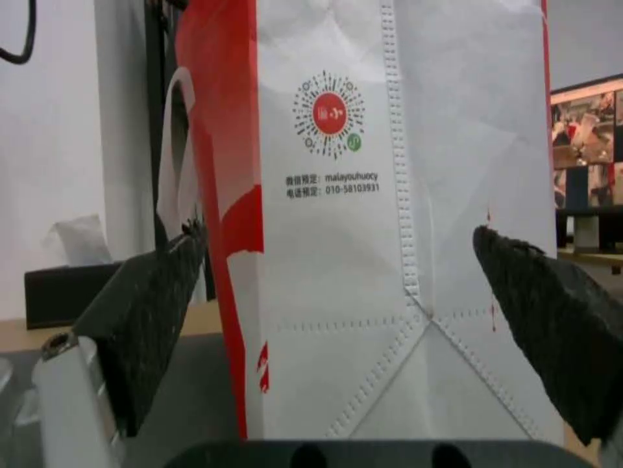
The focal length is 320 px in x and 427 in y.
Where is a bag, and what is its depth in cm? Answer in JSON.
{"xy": [364, 130], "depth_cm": 20.1}
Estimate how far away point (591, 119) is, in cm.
111.0
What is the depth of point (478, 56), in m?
0.208
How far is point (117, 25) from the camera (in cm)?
88.4
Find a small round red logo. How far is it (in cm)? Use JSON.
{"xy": [329, 108], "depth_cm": 20.2}
